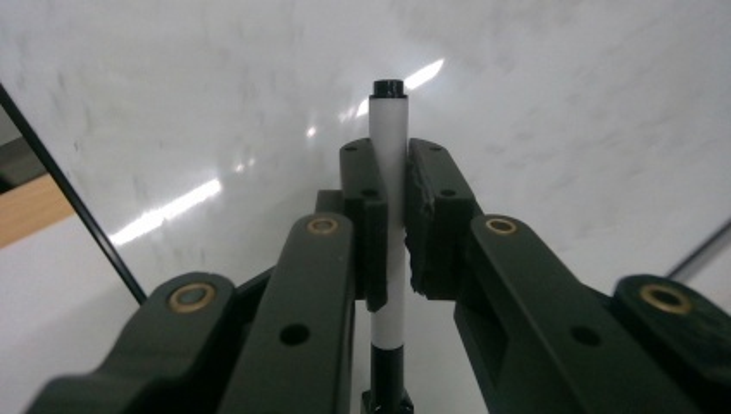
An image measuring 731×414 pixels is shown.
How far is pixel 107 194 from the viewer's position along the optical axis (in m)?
0.116

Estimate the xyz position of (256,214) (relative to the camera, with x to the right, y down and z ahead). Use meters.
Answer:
(-0.037, 0.003, 0.127)

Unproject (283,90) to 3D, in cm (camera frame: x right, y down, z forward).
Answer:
(-2.9, -4.1, 13.1)

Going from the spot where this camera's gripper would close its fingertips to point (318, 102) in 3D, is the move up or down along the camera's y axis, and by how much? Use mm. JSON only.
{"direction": "up", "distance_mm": 33}

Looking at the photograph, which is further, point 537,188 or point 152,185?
point 537,188

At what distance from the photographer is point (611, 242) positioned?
16.8 centimetres

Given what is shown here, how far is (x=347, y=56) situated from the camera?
0.137m

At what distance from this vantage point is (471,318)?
0.270 ft

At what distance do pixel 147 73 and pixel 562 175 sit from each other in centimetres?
16.4

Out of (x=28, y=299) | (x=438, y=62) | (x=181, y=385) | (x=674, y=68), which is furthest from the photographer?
(x=28, y=299)

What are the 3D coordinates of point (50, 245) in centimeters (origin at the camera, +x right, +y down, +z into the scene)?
(-23.1, 2.8, 27.2)

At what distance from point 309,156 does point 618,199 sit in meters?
0.141

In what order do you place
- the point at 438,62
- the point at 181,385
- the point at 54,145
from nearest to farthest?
the point at 181,385 → the point at 54,145 → the point at 438,62

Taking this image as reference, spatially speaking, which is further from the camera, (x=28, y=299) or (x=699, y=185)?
(x=28, y=299)

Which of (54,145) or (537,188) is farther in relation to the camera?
(537,188)

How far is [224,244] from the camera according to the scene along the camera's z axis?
12.4 centimetres

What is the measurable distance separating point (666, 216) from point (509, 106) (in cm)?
9.8

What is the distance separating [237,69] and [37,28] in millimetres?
57

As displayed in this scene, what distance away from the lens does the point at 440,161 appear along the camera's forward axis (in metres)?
0.099

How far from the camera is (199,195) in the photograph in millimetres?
123

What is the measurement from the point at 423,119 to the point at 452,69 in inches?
0.97

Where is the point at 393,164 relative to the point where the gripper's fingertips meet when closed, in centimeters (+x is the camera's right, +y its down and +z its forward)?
(0.3, -0.8, 0.0)

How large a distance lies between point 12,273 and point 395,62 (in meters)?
0.302

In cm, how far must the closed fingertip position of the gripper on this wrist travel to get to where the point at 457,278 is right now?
3.4

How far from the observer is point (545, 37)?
0.161 m

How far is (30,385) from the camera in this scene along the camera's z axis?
21.5cm

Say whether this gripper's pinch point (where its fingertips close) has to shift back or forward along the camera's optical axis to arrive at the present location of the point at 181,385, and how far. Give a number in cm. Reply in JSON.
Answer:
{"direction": "back", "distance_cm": 5.9}
